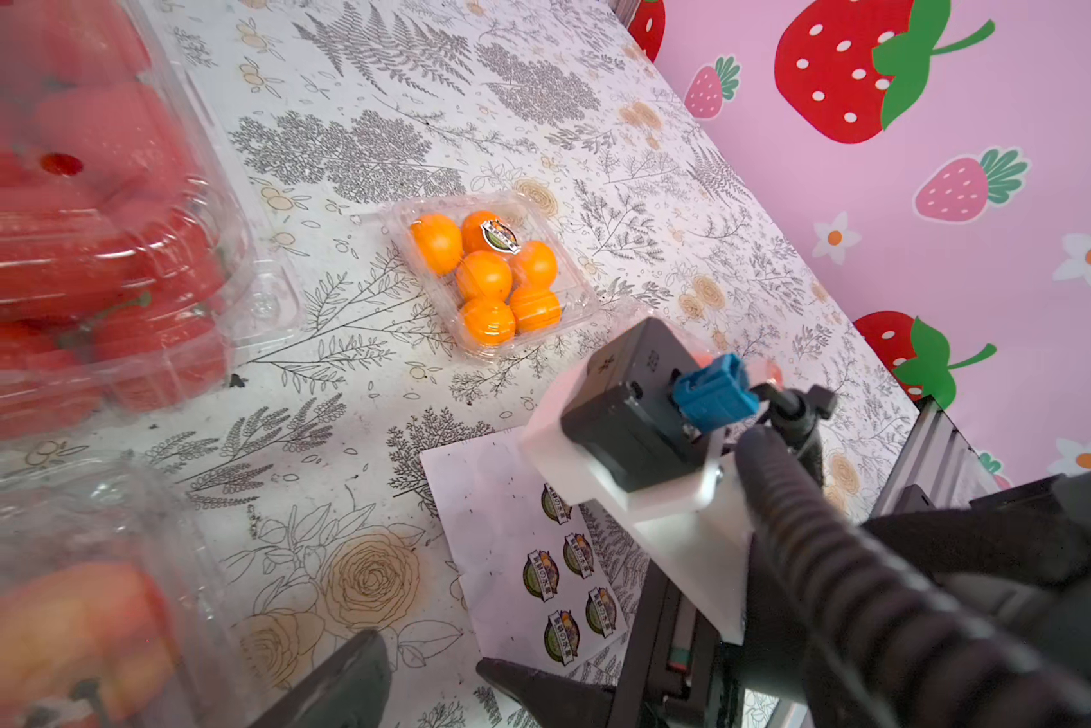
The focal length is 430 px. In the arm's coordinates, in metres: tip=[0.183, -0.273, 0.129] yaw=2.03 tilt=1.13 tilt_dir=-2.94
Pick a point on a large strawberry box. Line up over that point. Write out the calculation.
Large strawberry box: at (143, 285)
Spot straight below the gripper: (469, 677)
Gap right in the picture ≈ -0.141 m
Gap up in the picture ≈ 0.101 m
Picture right, in the arm's axes = (cos(yaw), sin(yaw)) = (cos(2.03), sin(2.03)) = (-0.443, 0.896)
Picture up, in the arm's axes = (-sin(yaw), cos(yaw)) = (-0.896, -0.443)
Move = gap right × picture right + gap up × picture up = -0.141 × (-0.443, 0.896) + 0.101 × (-0.896, -0.443) = (-0.028, -0.171) m
Goal = tip + move = (0.183, -0.273) + (-0.028, -0.171) = (0.155, -0.444) m
Distance to move = √((-0.028)² + (-0.171)²) = 0.173 m
Already lined up (within 0.02 m)? 0.173 ≥ 0.02, so no
